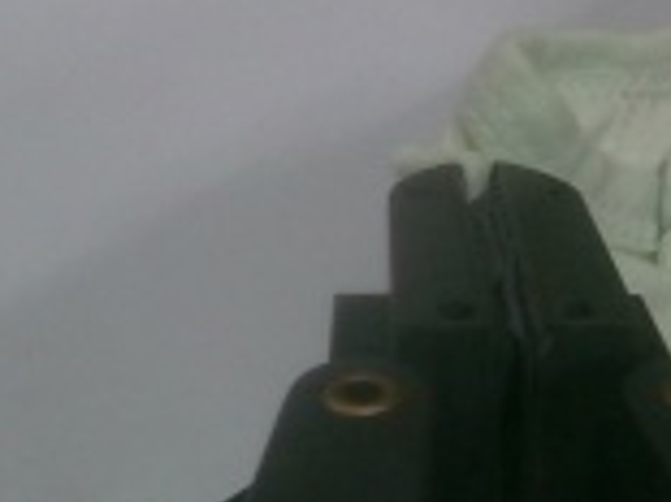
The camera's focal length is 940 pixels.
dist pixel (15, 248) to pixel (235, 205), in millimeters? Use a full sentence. A string stretched from pixel (15, 248) to pixel (235, 205) would measure 41mm.
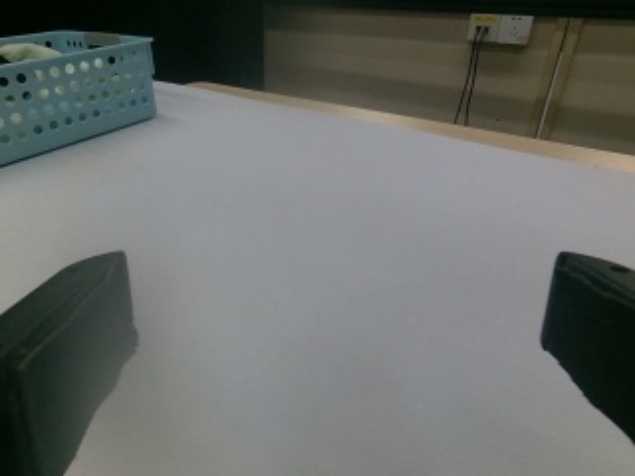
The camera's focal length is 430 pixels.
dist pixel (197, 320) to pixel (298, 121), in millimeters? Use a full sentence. A string stretched from pixel (197, 320) to pixel (298, 121) would measure 307mm.
